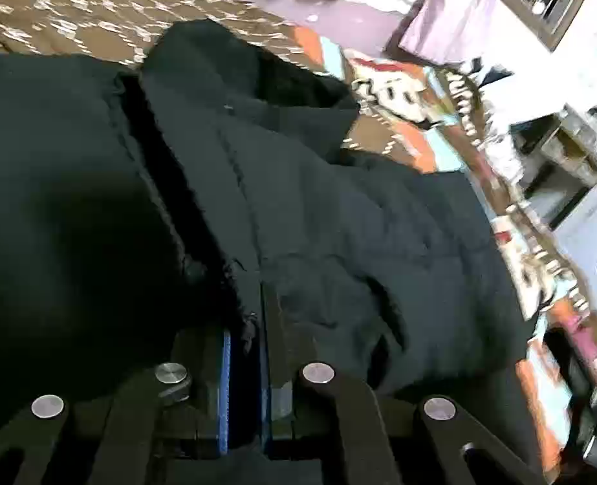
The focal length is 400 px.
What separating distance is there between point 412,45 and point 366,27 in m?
0.17

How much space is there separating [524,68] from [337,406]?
1.92m

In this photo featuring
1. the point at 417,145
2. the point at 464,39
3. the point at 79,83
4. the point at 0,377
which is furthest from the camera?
the point at 464,39

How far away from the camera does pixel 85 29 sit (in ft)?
1.16

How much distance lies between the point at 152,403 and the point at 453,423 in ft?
0.20

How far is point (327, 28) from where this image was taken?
1078mm

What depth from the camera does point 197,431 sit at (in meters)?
0.07

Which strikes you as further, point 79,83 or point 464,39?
point 464,39

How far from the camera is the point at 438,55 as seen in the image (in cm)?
118.0

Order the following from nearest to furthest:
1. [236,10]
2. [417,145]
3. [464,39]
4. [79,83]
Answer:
1. [79,83]
2. [236,10]
3. [417,145]
4. [464,39]

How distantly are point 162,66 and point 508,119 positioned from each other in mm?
1321

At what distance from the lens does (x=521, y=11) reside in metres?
1.22

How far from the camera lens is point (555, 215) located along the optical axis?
2.19m

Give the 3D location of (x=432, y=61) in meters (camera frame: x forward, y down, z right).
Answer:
(1.199, -0.592, 0.476)

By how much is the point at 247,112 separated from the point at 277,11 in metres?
0.84

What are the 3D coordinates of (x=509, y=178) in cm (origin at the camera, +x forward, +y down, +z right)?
(115.4, -18.3, 69.4)

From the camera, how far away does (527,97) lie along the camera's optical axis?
1.25m

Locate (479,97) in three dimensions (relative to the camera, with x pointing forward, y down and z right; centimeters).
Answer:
(113.8, -44.6, 60.6)

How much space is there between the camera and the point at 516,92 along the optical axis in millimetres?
1267

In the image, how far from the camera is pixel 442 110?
108.3 centimetres

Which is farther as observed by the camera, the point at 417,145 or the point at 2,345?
the point at 417,145

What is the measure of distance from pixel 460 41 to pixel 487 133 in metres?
0.33

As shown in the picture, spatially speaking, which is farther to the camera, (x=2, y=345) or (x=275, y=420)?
(x=2, y=345)
